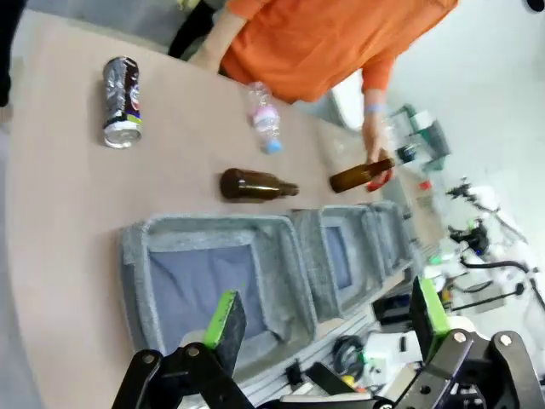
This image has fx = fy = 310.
Pixel (x=83, y=273) is how far from the camera in cm?
approximately 31.9 cm

Pixel (x=418, y=167) is how far from the camera in cm?
approximately 241.1 cm

Pixel (x=306, y=36) is how far from the camera in cm?
approximately 65.5 cm

Pixel (x=364, y=175) is how far from the camera in cm?
approximately 82.0 cm

